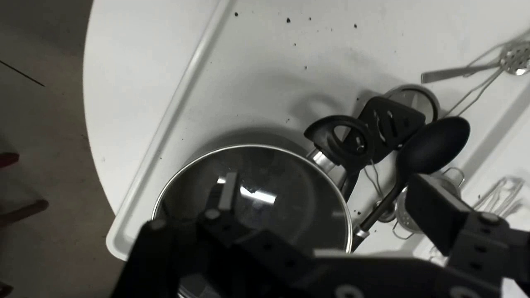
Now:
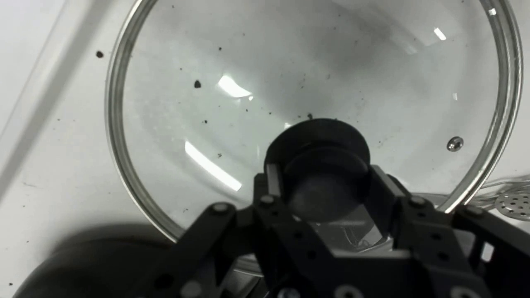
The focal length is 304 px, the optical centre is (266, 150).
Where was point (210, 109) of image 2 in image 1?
[301, 31]
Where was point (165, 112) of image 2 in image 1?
[276, 40]
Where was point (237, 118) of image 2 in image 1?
[318, 34]
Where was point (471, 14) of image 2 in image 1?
out of view
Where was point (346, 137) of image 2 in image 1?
out of view
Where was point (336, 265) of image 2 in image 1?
on the gripper
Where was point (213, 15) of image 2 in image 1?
out of view
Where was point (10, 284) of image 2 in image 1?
hidden
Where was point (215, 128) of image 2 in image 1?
[306, 45]
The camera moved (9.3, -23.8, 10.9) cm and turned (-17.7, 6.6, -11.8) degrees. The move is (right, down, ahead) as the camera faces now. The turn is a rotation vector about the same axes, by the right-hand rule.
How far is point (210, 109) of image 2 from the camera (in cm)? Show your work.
Same point in image 1: (301, 31)
Lens distortion: small
Without the rotation = (301, 31) rotated by (17.7, -6.6, 11.8) degrees = (308, -85)
Parallax in y = -85 − 109 = -194 px
Pixels from centre = -85 − 150 = -235 px
Depth = (focal length × move down − pixels from centre × move ahead) / parallax = (304 × (-23.8) − (-235) × 10.9) / (-194) = (-7235.2 − (-2561.5)) / (-194) = -4673.7 / (-194) = 24.1 cm
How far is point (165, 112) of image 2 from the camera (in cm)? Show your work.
Same point in image 1: (276, 40)
Lens distortion: small
Without the rotation = (276, 40) rotated by (17.7, -6.6, 11.8) degrees = (277, -81)
Parallax in y = -81 − 112 = -193 px
Pixels from centre = -81 − 150 = -231 px
Depth = (focal length × move down − pixels from centre × move ahead) / parallax = (304 × (-23.8) − (-231) × 10.9) / (-193) = (-7235.2 − (-2517.9)) / (-193) = -4717.3 / (-193) = 24.4 cm
